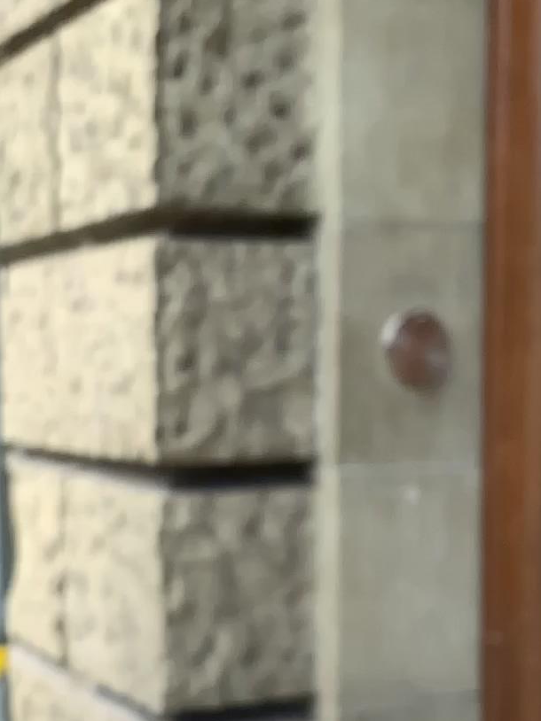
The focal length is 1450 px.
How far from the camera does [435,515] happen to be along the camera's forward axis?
3.12 metres

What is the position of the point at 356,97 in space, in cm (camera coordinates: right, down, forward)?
(18, -54, 306)

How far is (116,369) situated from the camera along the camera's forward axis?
3.02 metres

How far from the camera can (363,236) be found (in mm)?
3064

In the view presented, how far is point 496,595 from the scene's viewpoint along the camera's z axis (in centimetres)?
315

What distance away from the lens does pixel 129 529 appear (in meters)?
3.00

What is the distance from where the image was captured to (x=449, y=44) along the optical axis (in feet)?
10.3

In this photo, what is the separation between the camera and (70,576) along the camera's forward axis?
315cm

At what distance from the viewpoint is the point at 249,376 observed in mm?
2967

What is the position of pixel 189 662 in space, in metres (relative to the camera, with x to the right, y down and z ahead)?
(-0.16, 0.61, 2.90)

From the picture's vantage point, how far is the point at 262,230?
2.99 meters
